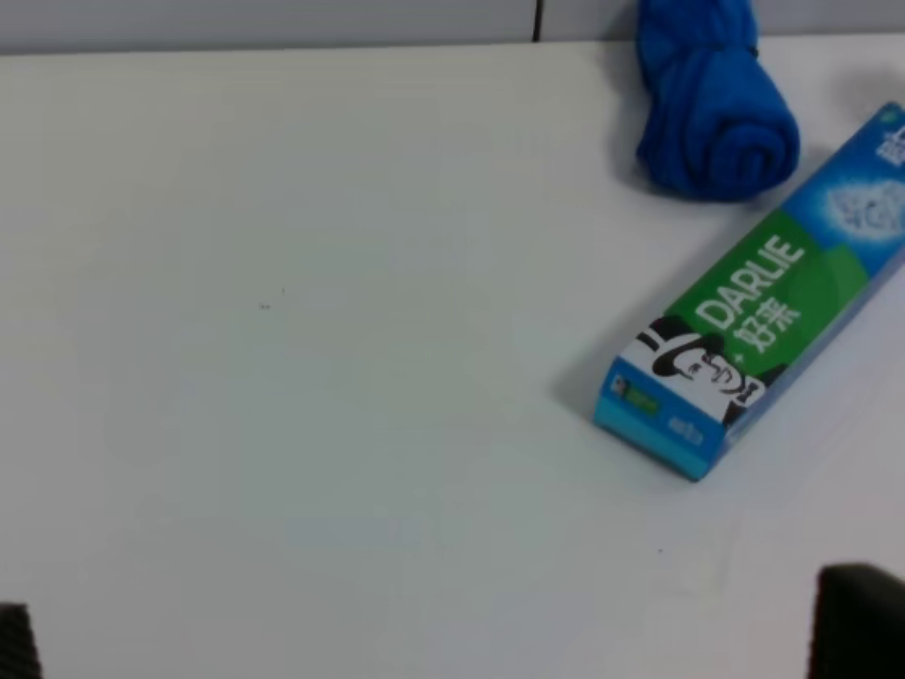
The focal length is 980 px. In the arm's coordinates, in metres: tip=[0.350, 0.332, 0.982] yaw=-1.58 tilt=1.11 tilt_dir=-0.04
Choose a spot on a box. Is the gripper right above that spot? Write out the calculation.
Box: at (750, 324)
Spot straight below the gripper: below the image
Gap right in the image ≈ 0.163 m
Gap up in the image ≈ 0.241 m
Image right, in the arm's axes = (cos(yaw), sin(yaw)) = (cos(-1.58), sin(-1.58)) = (-0.009, -1.000)
Image up, in the arm's axes = (-sin(yaw), cos(yaw)) = (1.000, -0.009)
Move = gap right × image right + gap up × image up = 0.163 × (-0.009, -1.000) + 0.241 × (1.000, -0.009) = (0.240, -0.165) m
New position = tip + move = (0.350, 0.332) + (0.240, -0.165) = (0.590, 0.167) m
Length of the move = √(0.240² + (-0.165)²) = 0.291 m
Lined up (within 0.02 m)? 0.291 ≥ 0.02, so no
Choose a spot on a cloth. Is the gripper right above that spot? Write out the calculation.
Cloth: at (716, 99)
Spot straight below the gripper: below the image
Gap right in the image ≈ 0.172 m
Gap up in the image ≈ 0.380 m
Image right, in the arm's axes = (cos(yaw), sin(yaw)) = (cos(-1.58), sin(-1.58)) = (-0.009, -1.000)
Image up, in the arm's axes = (-sin(yaw), cos(yaw)) = (1.000, -0.009)
Move = gap right × image right + gap up × image up = 0.172 × (-0.009, -1.000) + 0.380 × (1.000, -0.009) = (0.378, -0.175) m
New position = tip + move = (0.350, 0.332) + (0.378, -0.175) = (0.728, 0.157) m
Length of the move = √(0.378² + (-0.175)²) = 0.417 m
Lined up (within 0.02 m)? 0.417 ≥ 0.02, so no
